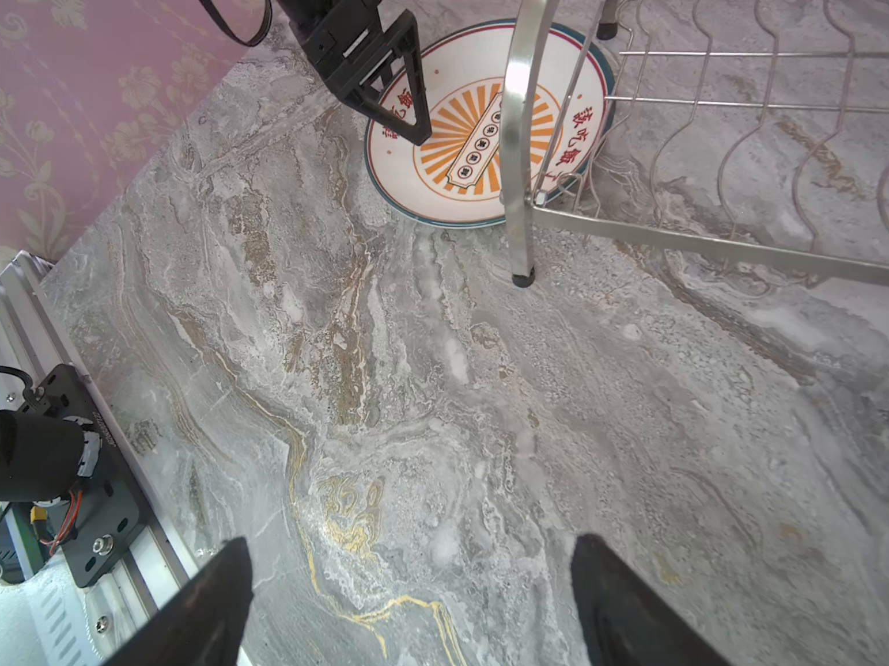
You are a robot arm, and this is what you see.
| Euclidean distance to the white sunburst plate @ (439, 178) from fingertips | 30.1 centimetres |
